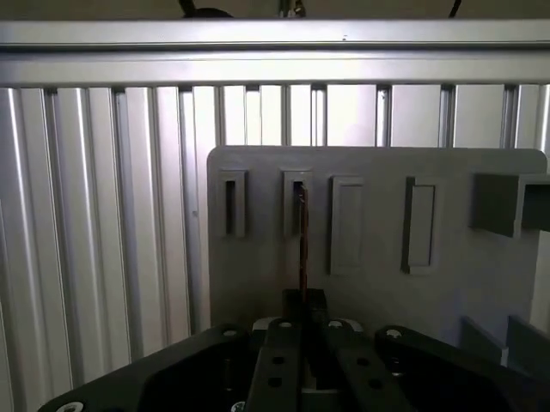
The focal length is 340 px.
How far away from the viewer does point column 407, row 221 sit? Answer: 202 mm
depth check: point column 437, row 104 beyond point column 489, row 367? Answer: yes
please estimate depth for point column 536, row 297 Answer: 221 mm
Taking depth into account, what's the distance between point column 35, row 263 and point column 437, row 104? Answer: 269 mm
